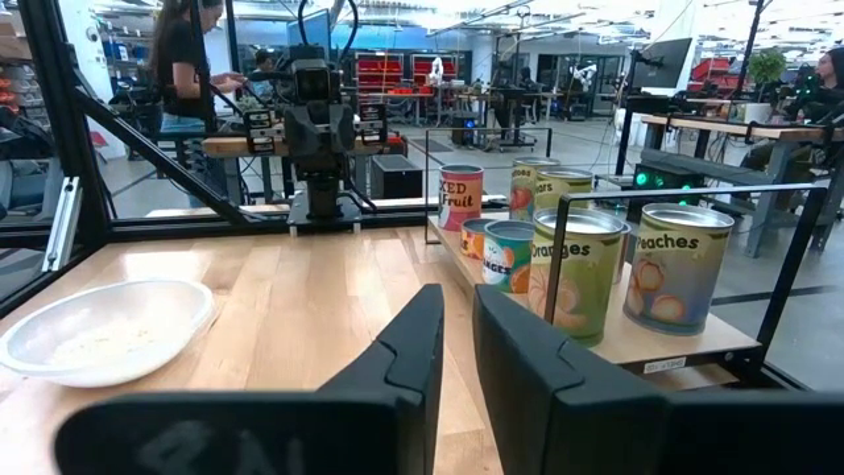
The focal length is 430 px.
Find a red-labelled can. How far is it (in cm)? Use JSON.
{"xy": [462, 177], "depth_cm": 58.5}
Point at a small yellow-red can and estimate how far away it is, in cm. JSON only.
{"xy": [472, 224], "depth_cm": 55.3}
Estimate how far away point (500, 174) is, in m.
3.46
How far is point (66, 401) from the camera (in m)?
0.34
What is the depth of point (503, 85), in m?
4.42
